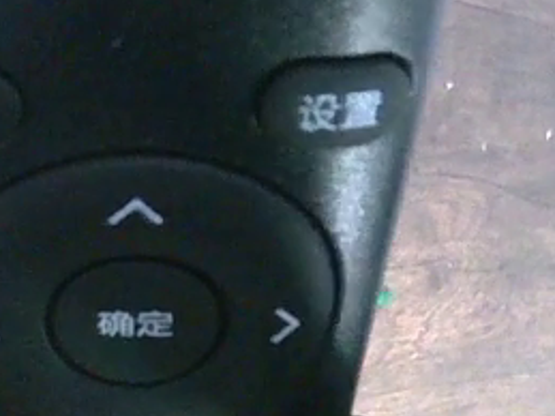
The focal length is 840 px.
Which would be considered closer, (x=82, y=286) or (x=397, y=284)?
(x=82, y=286)

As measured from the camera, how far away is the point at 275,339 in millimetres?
73

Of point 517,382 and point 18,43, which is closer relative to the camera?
point 18,43

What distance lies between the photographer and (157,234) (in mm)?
65

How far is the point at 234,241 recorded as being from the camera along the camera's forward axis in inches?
2.60

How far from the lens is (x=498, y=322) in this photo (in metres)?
0.498

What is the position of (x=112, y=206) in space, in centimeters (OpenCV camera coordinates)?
(-1.2, 0.0, 6.3)

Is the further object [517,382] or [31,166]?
[517,382]

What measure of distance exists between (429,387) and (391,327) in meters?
0.059

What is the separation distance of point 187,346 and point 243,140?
1.9 cm

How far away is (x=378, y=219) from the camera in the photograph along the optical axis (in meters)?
0.071

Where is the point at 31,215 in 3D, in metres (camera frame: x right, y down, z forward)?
(-0.019, 0.001, 0.062)

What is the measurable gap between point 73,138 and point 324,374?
0.107 ft

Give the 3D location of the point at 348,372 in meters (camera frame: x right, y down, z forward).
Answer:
(0.006, 0.015, 0.080)

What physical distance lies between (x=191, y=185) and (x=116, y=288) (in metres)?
0.011

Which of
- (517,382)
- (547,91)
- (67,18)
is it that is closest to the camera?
(67,18)

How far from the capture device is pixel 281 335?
73 mm

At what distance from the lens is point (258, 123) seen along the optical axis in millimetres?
61

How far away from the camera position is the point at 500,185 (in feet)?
1.541

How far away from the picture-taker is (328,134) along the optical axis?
0.206 feet

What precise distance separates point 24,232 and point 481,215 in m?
0.415

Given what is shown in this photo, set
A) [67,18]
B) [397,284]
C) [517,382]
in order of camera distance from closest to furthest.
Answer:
[67,18]
[397,284]
[517,382]

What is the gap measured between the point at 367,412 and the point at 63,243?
0.363 metres
